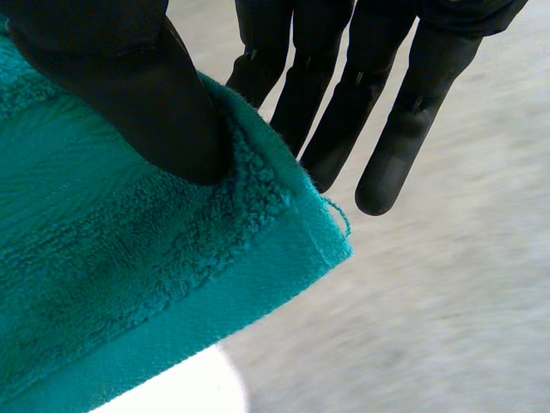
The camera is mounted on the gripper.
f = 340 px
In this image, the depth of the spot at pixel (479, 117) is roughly 51.5 cm.
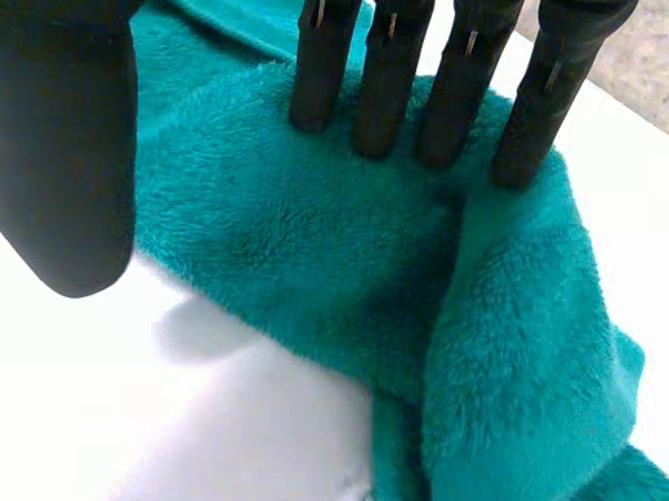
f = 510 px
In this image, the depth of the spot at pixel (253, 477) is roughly 16.0 cm.
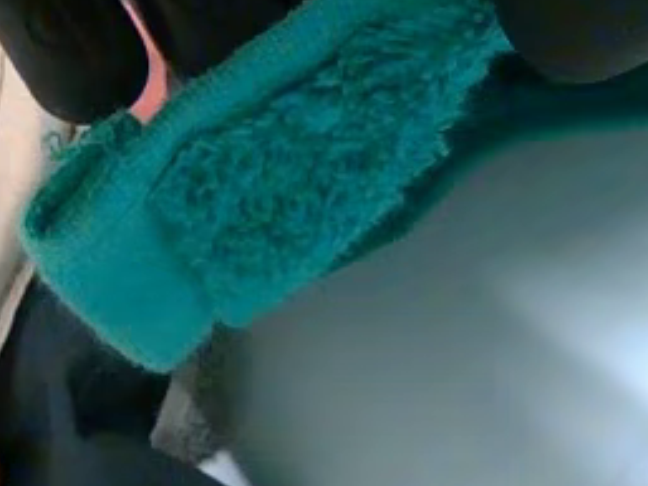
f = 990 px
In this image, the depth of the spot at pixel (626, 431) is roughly 23.2 cm.
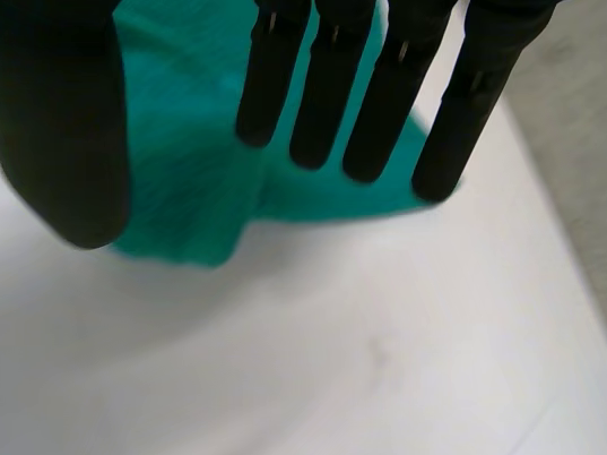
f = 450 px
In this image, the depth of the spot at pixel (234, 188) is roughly 23.3 cm.
